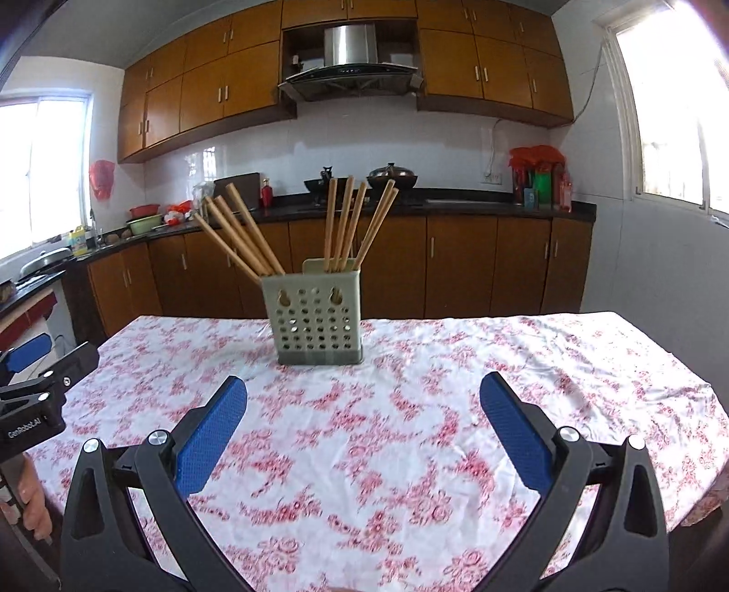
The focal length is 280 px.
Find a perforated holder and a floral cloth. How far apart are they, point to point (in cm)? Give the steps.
Perforated holder: pixel (312, 309), depth ~ 35.4 cm
Floral cloth: pixel (370, 475), depth ~ 21.7 cm
Offset in the image plane ~ 16.1 cm
Depth offset = 35.4 - 21.7 = 13.7 cm
Distance = sqrt(offset in the image plane**2 + depth offset**2) = sqrt(16.1**2 + 13.7**2) = 21.1 cm
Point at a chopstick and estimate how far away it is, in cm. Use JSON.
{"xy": [236, 260], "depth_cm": 32.8}
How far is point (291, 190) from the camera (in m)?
1.872
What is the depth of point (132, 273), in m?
1.365
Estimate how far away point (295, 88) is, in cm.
133.6
